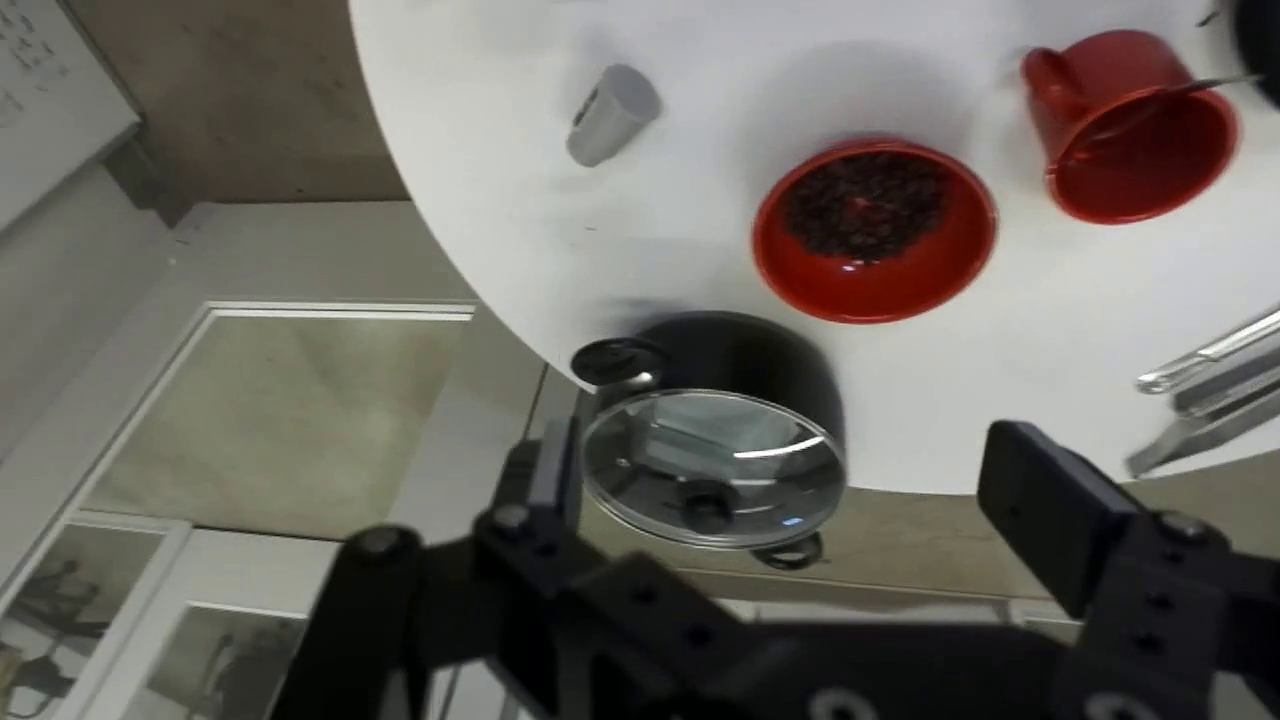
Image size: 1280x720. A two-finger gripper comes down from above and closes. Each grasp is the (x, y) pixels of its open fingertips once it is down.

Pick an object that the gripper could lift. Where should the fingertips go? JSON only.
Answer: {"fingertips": [[576, 82], [633, 149]]}

